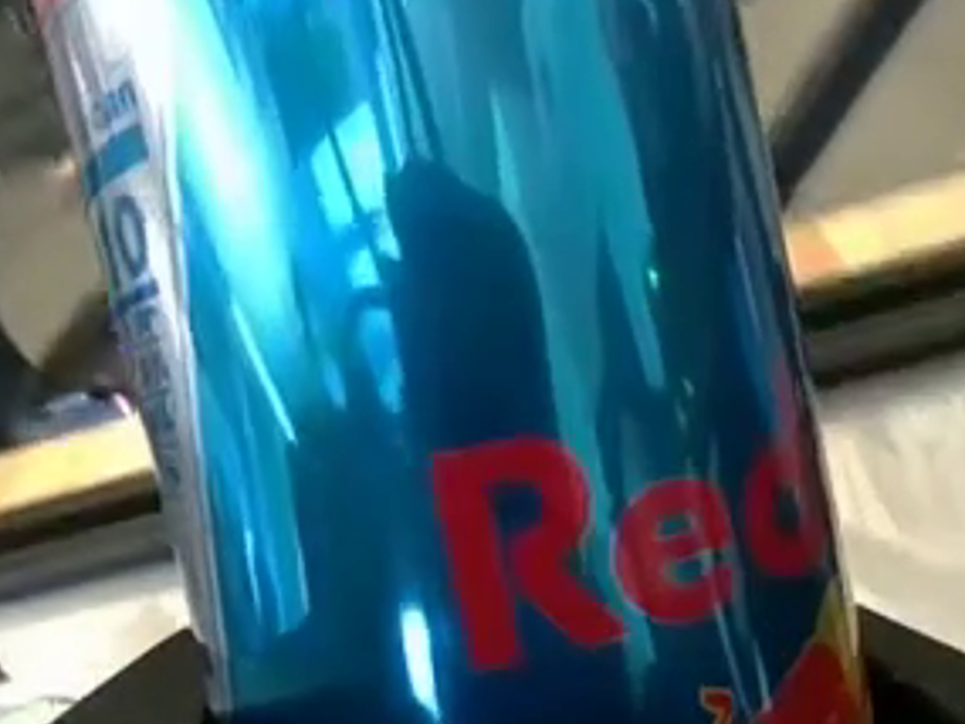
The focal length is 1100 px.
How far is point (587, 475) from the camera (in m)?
0.070
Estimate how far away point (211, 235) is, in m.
0.074
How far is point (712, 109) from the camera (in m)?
0.076
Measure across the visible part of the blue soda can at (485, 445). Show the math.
Actual size ~ 4.7 cm
Opposite edges: (170, 509), (804, 381)
Size in the image = sqrt((804 - 170)**2 + (509 - 381)**2) = 647 px
